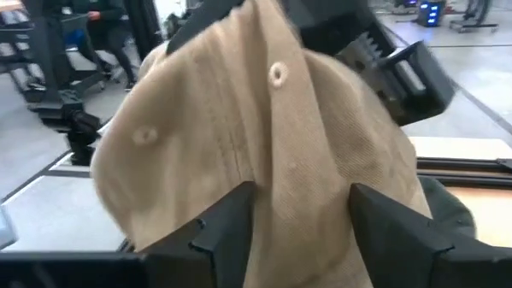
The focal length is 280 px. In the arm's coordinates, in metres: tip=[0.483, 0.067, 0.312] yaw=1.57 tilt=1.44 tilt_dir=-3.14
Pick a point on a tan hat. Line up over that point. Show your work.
Tan hat: pixel (248, 109)
Going straight down, the gripper lands at: (299, 199)
Gap right in the image ≈ -0.020 m
Gap up in the image ≈ 0.014 m
Image right, in the arm's axes = (cos(yaw), sin(yaw)) = (cos(1.57), sin(1.57)) = (0.001, 1.000)
Image up, in the arm's axes = (-sin(yaw), cos(yaw)) = (-1.000, 0.001)
Move = gap right * image right + gap up * image up = -0.020 * (0.001, 1.000) + 0.014 * (-1.000, 0.001) = (-0.014, -0.020) m
Goal = tip + move = (0.483, 0.067) + (-0.014, -0.020) = (0.469, 0.047) m
Length of the move = sqrt((-0.014)^2 + (-0.020)^2) = 0.024 m
Already lined up (within 0.02 m)? 0.024 >= 0.02, so no
